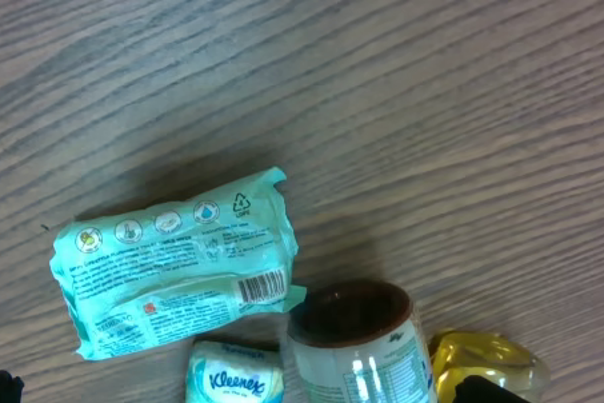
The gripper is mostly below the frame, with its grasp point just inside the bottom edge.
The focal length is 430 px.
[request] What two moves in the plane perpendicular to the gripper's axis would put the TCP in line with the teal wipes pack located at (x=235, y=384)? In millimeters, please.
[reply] 8 left, 96 down
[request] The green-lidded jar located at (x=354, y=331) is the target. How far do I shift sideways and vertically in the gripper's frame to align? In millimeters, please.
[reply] 49 right, 52 down
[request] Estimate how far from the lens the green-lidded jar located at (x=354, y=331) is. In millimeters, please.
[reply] 201
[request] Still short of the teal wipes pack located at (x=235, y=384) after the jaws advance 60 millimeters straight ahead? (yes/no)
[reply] Yes.
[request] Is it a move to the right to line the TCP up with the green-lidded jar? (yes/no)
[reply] Yes.
